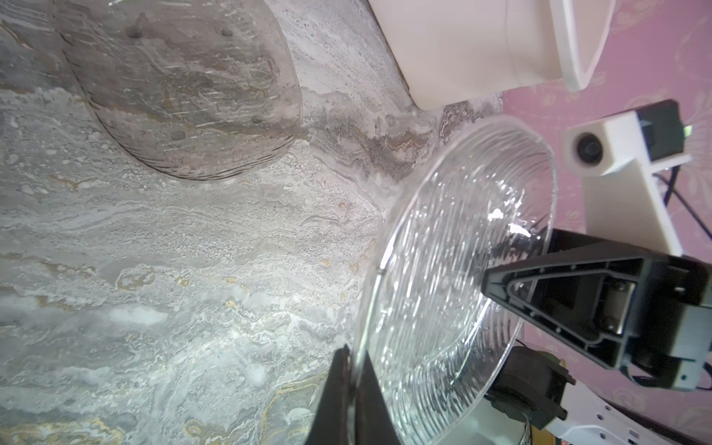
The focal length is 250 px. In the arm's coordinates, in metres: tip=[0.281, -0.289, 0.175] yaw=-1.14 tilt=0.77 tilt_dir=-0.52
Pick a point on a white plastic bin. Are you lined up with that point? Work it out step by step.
White plastic bin: at (471, 48)
Where the gripper would land, going straight down: (235, 272)
Gap right in the image ≈ 0.203 m
Gap up in the image ≈ 0.205 m
Image right, in the arm's axes = (cos(yaw), sin(yaw)) = (cos(-1.14), sin(-1.14)) = (0.418, -0.909)
Image up, in the arm's axes = (-sin(yaw), cos(yaw)) = (0.909, 0.418)
Move = gap right × image right + gap up × image up = 0.203 × (0.418, -0.909) + 0.205 × (0.909, 0.418) = (0.271, -0.099) m
Target = tip + move = (0.281, -0.289) + (0.271, -0.099) = (0.552, -0.388) m
Length of the move = √(0.271² + (-0.099)²) = 0.289 m
Lined up (within 0.02 m)? 0.289 ≥ 0.02, so no
